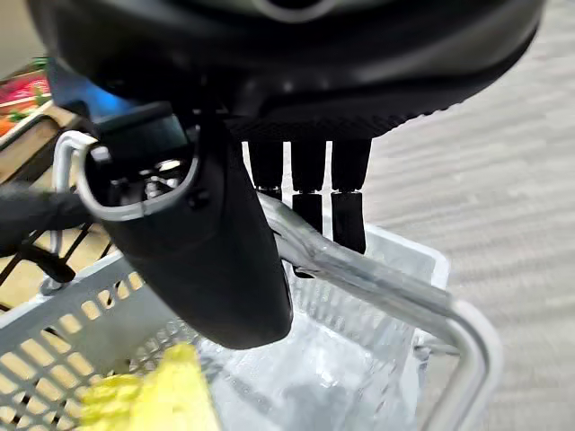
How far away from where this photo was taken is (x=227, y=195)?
59mm

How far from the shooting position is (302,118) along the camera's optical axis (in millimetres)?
60

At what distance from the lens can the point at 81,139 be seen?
0.759 ft

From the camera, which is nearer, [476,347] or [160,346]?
[476,347]

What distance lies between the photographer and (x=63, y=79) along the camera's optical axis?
0.153 feet

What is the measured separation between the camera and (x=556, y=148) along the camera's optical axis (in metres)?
0.829

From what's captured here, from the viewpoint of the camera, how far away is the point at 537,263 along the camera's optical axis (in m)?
0.626

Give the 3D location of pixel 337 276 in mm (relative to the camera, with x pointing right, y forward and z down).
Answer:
(24, 126, 24)

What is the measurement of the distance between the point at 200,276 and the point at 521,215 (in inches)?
36.44

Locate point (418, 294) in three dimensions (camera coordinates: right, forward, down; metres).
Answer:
(0.058, 0.119, 0.031)

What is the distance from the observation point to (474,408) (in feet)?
0.390

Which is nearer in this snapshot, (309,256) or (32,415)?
(309,256)

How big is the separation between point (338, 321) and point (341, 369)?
0.204 ft

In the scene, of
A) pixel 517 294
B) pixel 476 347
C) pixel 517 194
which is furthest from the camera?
pixel 517 194

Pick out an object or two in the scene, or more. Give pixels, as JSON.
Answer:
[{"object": "basket handle", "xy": [377, 283]}]

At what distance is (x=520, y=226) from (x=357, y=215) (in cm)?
81.7

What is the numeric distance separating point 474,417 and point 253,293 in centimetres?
12.3

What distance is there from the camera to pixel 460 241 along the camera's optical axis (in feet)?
2.356
